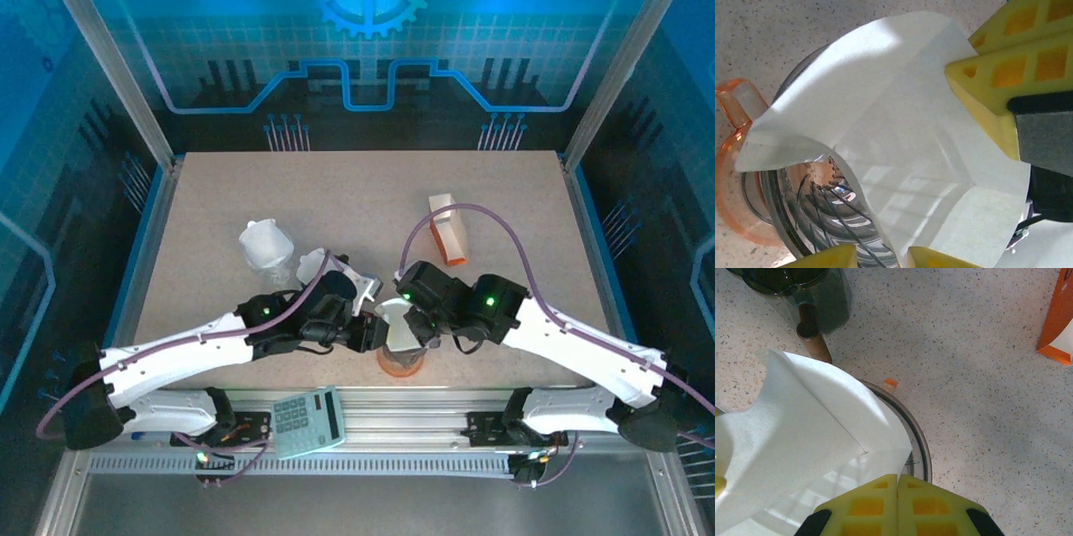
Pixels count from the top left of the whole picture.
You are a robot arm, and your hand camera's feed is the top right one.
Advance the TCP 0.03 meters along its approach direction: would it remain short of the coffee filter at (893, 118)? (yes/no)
yes
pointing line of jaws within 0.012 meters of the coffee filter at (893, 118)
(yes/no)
no
